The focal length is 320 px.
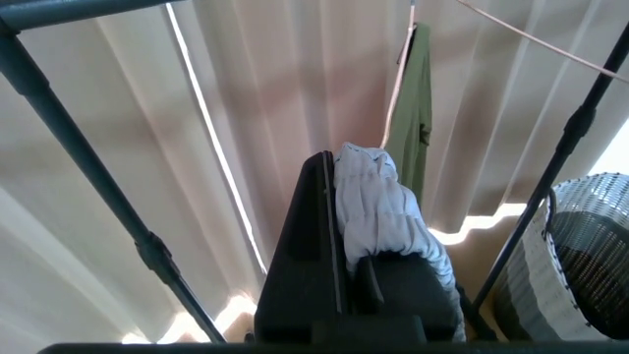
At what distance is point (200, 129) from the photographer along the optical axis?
0.623 meters

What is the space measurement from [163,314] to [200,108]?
78.2 centimetres

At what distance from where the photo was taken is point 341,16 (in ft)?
1.896

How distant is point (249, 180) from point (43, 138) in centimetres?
38.8

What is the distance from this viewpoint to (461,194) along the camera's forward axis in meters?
1.049

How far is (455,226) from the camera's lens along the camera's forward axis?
1.170 meters

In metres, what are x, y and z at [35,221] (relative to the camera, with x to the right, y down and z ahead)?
(-0.589, 0.095, 0.681)

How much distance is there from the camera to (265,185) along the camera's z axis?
79.1 centimetres

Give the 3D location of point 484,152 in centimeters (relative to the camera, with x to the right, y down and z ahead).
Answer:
(51.6, -7.3, 93.6)

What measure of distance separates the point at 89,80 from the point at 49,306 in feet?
2.272

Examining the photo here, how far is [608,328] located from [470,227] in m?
0.471

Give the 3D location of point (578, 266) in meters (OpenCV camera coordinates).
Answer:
(0.867, 0.288, 1.010)

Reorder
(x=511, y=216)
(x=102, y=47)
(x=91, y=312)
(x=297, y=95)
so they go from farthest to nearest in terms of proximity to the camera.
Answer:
(x=511, y=216) > (x=91, y=312) > (x=297, y=95) > (x=102, y=47)

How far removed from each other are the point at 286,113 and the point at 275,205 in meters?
0.268

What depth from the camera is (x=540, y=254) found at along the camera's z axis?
0.785m

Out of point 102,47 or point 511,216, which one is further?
point 511,216

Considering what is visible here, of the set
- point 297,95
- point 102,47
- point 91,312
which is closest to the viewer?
point 102,47

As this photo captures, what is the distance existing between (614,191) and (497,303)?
1.532 feet

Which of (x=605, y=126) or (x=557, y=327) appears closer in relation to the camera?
(x=557, y=327)

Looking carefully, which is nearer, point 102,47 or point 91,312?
point 102,47

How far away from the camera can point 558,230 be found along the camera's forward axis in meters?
0.993

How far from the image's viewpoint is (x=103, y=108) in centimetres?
56.5

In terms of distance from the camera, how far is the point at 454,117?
81.9 cm
